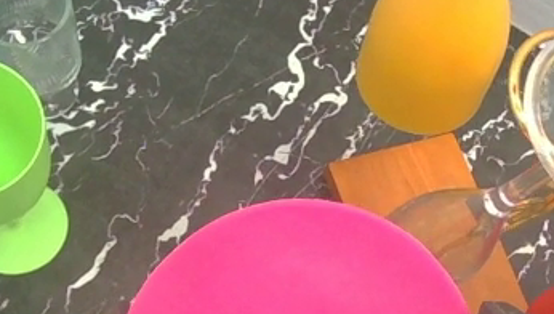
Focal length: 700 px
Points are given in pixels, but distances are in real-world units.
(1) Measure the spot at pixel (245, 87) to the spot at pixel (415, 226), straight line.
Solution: 29.9 centimetres.
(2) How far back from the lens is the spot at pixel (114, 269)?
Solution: 52.1 centimetres.
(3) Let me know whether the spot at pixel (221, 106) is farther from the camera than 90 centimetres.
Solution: No.
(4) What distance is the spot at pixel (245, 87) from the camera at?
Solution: 60.5 centimetres.
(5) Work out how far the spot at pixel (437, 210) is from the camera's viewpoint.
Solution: 32.9 centimetres.
